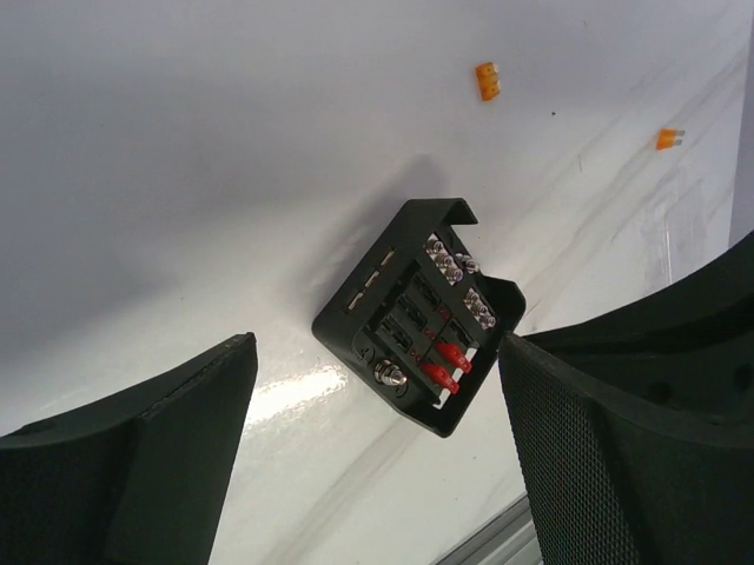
left or right the red fuse near column 436, row 371: right
end effector to the red fuse near column 436, row 371 axial (cm): 2.9
